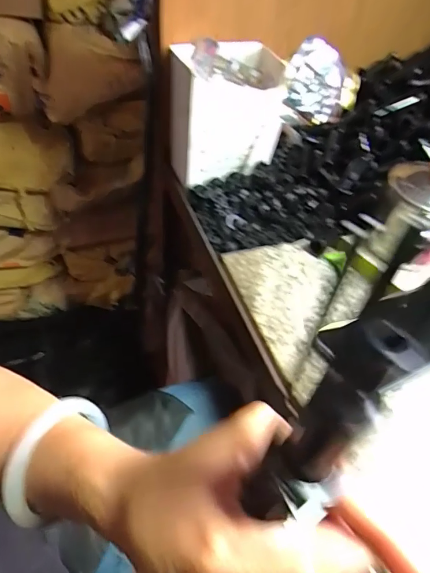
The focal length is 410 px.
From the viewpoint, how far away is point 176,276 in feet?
2.629

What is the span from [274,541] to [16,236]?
1.202m

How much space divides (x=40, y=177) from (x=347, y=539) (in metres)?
0.993

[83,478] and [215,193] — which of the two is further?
[215,193]

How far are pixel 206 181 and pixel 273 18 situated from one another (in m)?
0.223

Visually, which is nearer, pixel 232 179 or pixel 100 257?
pixel 232 179

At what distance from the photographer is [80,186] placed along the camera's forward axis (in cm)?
107.4

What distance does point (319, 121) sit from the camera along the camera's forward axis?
0.584m

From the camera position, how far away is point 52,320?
1307 millimetres

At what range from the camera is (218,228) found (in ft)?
1.587

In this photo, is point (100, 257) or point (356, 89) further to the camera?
point (100, 257)

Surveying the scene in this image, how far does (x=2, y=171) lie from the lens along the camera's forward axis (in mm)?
958

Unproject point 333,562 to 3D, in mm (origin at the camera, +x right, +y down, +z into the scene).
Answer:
(41, 96, 144)

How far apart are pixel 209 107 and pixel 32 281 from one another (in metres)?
1.006

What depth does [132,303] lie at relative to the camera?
1.302 m

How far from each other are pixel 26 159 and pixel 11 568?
34.36 inches

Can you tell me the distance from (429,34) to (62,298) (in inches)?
44.01

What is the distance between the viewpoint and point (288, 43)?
0.567m

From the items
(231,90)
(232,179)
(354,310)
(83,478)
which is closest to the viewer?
(83,478)

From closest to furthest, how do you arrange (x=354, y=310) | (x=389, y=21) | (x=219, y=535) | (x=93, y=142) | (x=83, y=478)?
1. (x=219, y=535)
2. (x=83, y=478)
3. (x=354, y=310)
4. (x=389, y=21)
5. (x=93, y=142)

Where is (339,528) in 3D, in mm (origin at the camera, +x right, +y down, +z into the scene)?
(45, 87, 149)

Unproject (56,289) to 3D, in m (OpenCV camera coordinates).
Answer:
(-0.495, 0.008, 1.287)

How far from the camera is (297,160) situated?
1.752ft
